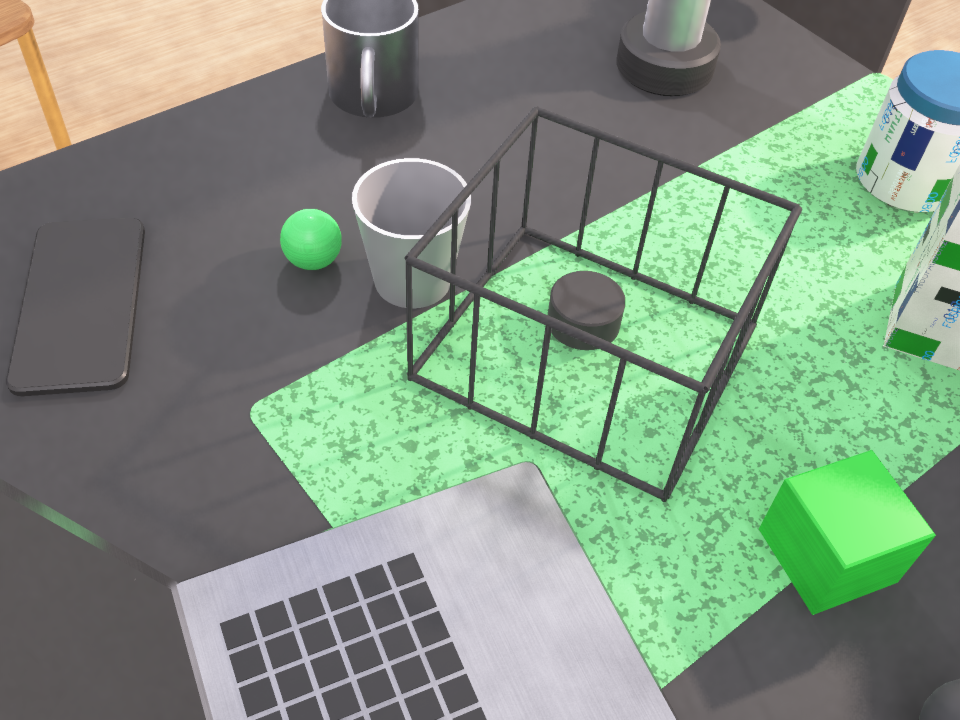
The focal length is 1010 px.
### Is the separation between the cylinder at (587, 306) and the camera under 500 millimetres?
no

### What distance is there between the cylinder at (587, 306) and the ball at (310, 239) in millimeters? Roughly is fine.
194

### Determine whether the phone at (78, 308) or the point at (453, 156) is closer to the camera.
phone at (78, 308)

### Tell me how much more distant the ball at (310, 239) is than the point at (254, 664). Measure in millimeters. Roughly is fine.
165

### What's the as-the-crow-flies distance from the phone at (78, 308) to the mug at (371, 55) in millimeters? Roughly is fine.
289

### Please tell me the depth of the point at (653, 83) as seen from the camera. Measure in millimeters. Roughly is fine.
858

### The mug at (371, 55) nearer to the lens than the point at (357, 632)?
no

